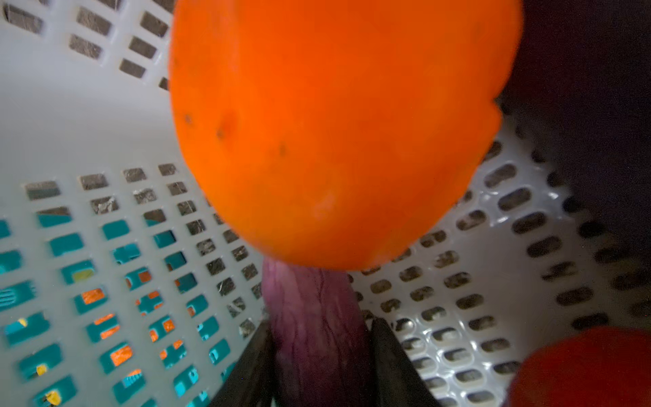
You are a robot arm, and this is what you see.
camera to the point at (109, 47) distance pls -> 7.9 cm.
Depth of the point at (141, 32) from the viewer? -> 8.0 cm.
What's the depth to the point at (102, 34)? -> 7.7 cm.
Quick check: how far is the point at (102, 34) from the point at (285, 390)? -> 12.5 cm.
